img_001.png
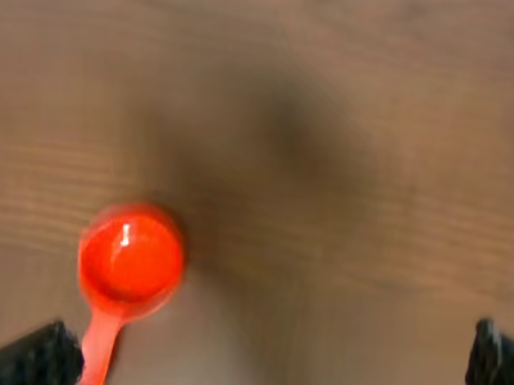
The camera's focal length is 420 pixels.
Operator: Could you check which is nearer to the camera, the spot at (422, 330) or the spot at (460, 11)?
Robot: spot at (422, 330)
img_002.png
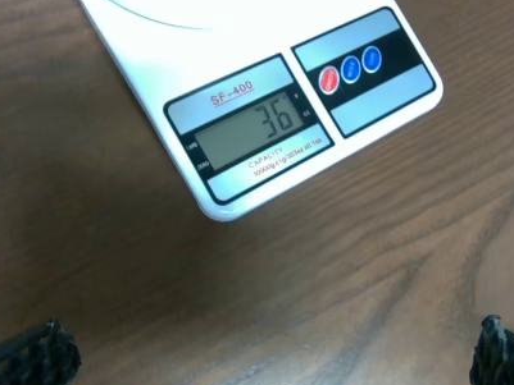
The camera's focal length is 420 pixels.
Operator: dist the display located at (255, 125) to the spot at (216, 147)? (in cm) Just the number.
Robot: 2.3
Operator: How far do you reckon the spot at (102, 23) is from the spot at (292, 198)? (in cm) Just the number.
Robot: 12.6
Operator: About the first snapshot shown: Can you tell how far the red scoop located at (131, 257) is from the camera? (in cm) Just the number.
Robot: 27.8
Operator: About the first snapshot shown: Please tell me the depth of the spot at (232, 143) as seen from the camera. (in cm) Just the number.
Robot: 32.3
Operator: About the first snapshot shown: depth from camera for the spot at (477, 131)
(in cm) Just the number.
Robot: 33.1
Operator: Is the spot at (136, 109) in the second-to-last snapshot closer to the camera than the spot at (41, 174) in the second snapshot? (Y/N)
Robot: N.
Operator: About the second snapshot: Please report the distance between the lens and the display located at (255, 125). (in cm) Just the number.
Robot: 20.4
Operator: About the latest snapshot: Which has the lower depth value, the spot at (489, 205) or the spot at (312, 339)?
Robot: spot at (312, 339)
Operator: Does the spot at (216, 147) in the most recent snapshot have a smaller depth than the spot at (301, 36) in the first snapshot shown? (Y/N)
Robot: Y.
